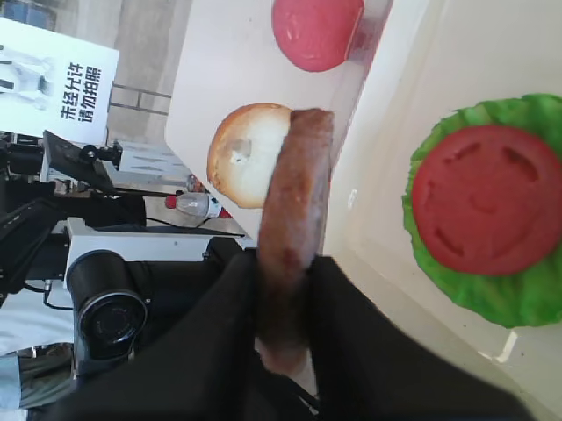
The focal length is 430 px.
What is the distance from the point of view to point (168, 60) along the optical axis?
341.8 cm

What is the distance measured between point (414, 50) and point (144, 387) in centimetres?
30.3

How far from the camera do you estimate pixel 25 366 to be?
3321 mm

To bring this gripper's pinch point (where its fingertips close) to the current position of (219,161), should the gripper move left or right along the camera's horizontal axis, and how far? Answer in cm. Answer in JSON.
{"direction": "left", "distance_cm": 5.2}

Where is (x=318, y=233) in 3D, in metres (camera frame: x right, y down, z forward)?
(0.009, 0.010, 0.113)

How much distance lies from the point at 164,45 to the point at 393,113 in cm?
341.6

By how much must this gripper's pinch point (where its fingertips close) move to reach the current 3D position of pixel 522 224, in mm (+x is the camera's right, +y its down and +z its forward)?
(117, -11, 89)

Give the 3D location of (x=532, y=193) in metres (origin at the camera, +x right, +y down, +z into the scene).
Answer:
(0.120, -0.001, 0.209)

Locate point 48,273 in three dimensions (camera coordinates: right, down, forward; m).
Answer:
(-0.544, 0.179, 1.003)

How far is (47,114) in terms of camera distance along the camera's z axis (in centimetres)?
278.6

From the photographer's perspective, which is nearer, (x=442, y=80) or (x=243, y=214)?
(x=442, y=80)

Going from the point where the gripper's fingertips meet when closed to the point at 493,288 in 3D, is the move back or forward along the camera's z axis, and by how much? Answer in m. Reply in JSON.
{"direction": "forward", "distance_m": 0.104}

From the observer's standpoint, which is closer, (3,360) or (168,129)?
(168,129)

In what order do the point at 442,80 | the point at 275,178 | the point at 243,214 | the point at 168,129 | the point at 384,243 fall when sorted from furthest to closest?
the point at 168,129 > the point at 243,214 > the point at 384,243 > the point at 442,80 > the point at 275,178

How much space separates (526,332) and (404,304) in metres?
0.08

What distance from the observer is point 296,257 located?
0.11 meters

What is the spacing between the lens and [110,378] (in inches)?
2.51

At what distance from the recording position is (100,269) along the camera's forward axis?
0.45 m

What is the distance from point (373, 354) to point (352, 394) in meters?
0.01

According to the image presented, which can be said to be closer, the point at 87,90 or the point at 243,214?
the point at 243,214

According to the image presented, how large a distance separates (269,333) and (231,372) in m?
0.04

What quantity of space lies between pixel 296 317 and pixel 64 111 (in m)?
3.13

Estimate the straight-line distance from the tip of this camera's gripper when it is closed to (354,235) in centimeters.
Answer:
23.3

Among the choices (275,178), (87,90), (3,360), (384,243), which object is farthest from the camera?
(3,360)

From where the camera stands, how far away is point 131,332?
0.42 metres

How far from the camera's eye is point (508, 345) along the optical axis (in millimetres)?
241

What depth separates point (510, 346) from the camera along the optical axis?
24.0 centimetres
